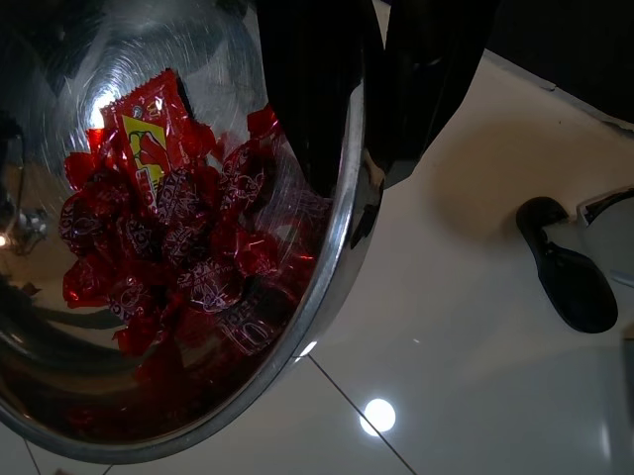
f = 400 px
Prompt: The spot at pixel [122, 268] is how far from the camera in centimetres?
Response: 14.6cm

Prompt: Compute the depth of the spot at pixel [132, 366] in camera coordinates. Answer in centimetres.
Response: 14.0cm

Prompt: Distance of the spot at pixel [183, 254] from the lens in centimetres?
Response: 13.6cm

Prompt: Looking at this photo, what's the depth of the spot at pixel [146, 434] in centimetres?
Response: 10.0cm

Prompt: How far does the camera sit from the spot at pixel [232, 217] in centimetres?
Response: 13.0cm

